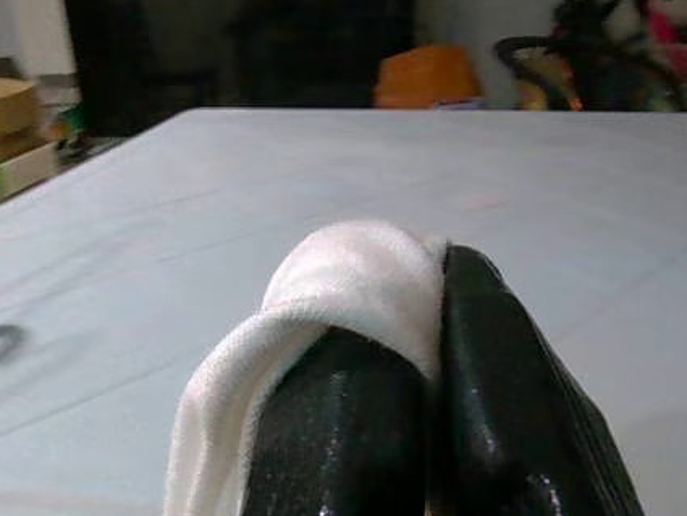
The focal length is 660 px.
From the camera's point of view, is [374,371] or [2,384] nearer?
[374,371]

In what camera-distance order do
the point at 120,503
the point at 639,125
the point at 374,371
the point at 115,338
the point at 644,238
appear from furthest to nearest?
1. the point at 639,125
2. the point at 644,238
3. the point at 115,338
4. the point at 120,503
5. the point at 374,371

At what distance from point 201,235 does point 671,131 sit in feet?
2.288

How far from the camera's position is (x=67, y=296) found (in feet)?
1.244

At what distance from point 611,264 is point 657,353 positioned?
4.23 inches

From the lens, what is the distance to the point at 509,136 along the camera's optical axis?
2.814ft

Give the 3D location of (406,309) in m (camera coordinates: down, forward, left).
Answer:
(0.006, 0.072, -0.007)

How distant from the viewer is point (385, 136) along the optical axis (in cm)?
85.7

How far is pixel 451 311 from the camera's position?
0.074m

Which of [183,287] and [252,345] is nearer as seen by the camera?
[252,345]

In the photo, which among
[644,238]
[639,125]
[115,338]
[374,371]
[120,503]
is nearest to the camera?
[374,371]

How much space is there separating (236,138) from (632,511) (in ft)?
2.695

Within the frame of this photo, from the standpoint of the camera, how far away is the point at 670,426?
0.883ft

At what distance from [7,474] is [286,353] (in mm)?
220

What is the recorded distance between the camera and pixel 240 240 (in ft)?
1.507

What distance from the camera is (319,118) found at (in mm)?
912

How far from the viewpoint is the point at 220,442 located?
0.234 feet

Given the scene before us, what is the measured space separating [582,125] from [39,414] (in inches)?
31.65

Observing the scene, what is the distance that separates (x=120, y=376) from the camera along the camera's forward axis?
30.1 cm

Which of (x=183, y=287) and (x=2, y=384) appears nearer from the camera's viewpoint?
(x=2, y=384)

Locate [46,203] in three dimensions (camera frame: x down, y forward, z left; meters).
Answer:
(-0.045, 0.541, 0.243)

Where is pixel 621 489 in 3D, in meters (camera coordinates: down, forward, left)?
(0.024, 0.066, -0.028)

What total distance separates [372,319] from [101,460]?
0.217 m
